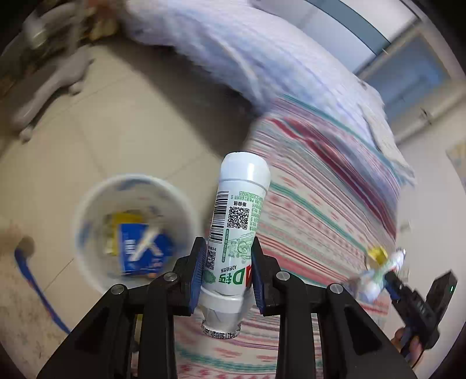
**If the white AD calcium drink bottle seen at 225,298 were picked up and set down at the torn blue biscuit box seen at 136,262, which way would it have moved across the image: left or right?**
left

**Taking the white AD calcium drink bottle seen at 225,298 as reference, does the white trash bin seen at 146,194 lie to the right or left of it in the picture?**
left

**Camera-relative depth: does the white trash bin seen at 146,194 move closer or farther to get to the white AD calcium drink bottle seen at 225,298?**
closer

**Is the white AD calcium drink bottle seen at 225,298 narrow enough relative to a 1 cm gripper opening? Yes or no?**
no

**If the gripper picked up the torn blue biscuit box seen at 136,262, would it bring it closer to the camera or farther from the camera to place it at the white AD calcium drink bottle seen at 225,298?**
closer

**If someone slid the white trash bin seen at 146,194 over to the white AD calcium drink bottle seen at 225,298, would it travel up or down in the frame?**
down

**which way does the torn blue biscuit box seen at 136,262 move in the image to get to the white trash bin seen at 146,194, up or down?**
up

